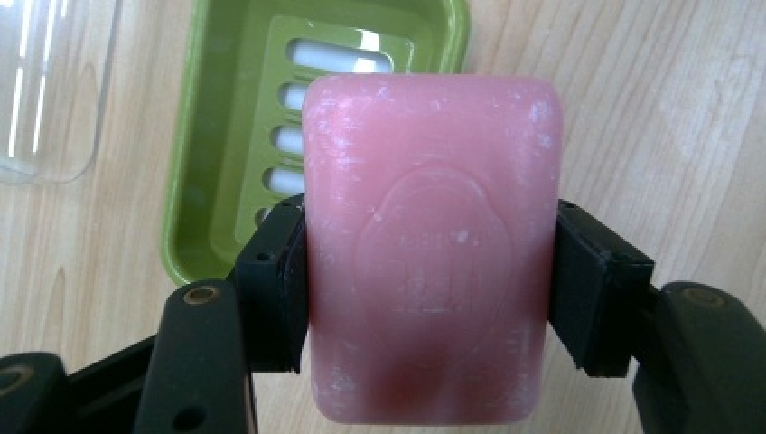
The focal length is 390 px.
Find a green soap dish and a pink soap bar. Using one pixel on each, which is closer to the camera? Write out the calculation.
Green soap dish: at (266, 44), depth ≈ 15.2 cm
Pink soap bar: at (434, 147), depth ≈ 6.6 cm
Comparison: 6.6 < 15.2
Closer to the camera: pink soap bar
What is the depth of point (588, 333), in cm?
6.8
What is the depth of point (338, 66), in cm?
15.4
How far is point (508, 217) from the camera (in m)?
0.068
